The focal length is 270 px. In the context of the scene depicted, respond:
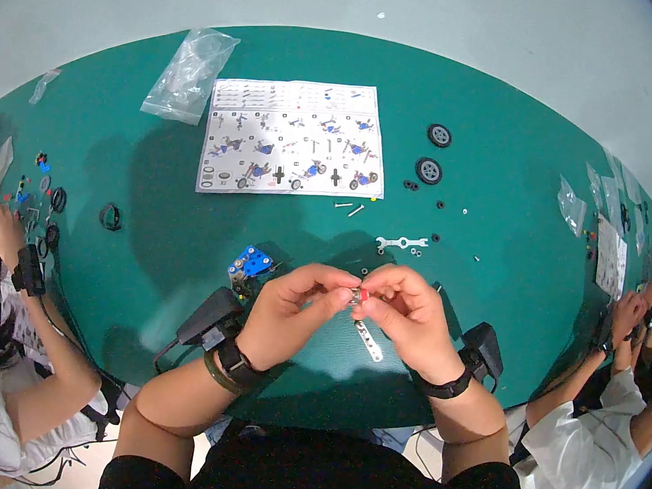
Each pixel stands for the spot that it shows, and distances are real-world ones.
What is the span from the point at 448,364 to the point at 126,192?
438 millimetres

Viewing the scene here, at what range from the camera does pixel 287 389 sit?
32.3cm

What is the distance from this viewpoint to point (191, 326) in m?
0.23

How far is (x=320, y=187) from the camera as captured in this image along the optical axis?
1.034ft

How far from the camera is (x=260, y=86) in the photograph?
1.040 feet

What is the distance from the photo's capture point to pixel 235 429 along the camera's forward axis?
1.162ft

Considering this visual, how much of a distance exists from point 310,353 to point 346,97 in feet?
1.12

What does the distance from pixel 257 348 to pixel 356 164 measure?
240 millimetres

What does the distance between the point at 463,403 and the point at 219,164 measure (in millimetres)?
409

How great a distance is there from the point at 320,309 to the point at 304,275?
0.109 feet

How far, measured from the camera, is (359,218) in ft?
1.05

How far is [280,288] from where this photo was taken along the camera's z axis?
223 mm

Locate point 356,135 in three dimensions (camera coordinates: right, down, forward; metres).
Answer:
(0.041, -0.141, 0.330)

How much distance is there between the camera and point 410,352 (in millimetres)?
227

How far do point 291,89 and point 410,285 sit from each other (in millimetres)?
289

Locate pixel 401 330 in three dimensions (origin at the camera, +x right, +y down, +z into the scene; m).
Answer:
(0.068, 0.077, 0.225)

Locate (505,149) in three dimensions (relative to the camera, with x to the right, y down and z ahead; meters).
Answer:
(0.293, -0.148, 0.345)

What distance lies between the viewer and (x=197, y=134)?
30.5 cm
